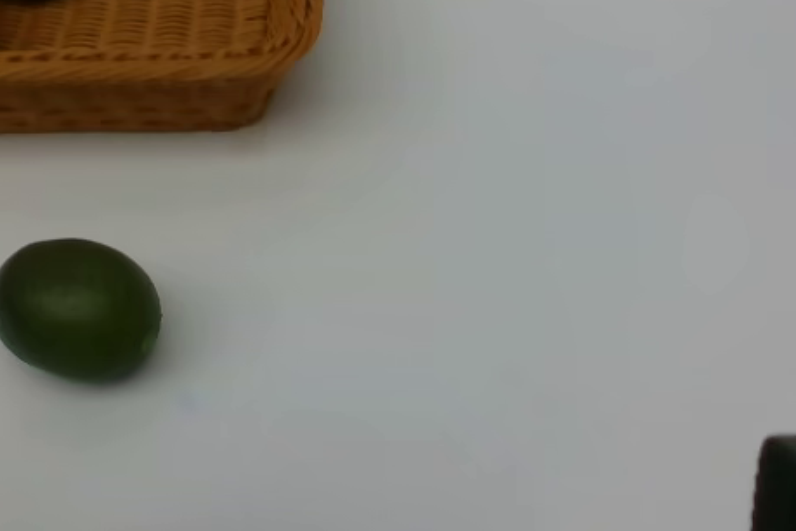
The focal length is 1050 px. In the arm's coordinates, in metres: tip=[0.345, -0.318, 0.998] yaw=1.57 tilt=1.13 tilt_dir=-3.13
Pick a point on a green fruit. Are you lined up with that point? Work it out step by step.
Green fruit: pixel (73, 304)
Going straight down, the gripper lands: below the image
Gap right in the image ~ -0.102 m
Gap up in the image ~ 0.207 m
Image right, in the arm's axes = (cos(yaw), sin(yaw)) = (cos(1.57), sin(1.57)) = (0.001, 1.000)
Image up, in the arm's axes = (-sin(yaw), cos(yaw)) = (-1.000, 0.001)
Move = gap right * image right + gap up * image up = -0.102 * (0.001, 1.000) + 0.207 * (-1.000, 0.001) = (-0.207, -0.102) m
Goal = tip + move = (0.345, -0.318) + (-0.207, -0.102) = (0.138, -0.420) m
Distance to move = sqrt((-0.207)**2 + (-0.102)**2) = 0.231 m
Lined up (within 0.02 m)? 0.231 >= 0.02, so no
